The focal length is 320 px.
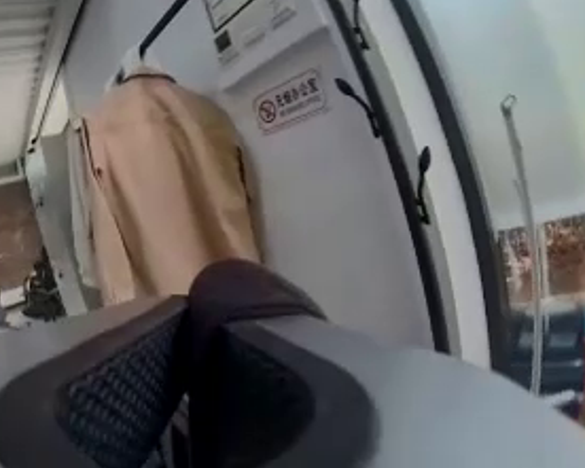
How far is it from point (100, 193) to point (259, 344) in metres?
0.804

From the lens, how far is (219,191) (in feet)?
3.107

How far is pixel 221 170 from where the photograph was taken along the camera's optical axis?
37.70 inches

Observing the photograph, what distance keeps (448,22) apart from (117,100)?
1003 mm

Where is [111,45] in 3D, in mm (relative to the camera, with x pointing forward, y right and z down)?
(1352, -979, -1024)

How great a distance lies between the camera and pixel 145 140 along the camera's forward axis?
817 millimetres

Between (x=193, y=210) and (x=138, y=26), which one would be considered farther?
(x=138, y=26)

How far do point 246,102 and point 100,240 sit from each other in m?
0.611

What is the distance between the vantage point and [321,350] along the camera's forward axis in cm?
8.9

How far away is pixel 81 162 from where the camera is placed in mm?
773

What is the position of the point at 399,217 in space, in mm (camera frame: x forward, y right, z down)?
(786, 254, -34)

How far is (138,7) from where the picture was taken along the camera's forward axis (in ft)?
3.499

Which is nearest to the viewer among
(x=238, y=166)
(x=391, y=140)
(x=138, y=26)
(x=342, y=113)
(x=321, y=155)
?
(x=391, y=140)

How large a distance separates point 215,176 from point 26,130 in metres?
4.573

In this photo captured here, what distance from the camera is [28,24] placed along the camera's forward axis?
1.516 m

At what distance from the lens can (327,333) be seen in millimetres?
99

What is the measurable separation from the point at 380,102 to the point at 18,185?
6168 mm

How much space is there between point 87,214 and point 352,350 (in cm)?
93.4

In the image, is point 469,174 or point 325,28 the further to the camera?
point 469,174

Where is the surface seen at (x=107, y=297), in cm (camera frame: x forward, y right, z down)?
(78.2, -48.0, 19.6)

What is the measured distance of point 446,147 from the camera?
0.857m

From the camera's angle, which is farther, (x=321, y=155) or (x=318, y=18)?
(x=321, y=155)

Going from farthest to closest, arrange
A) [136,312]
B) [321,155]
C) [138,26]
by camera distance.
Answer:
[138,26] → [321,155] → [136,312]
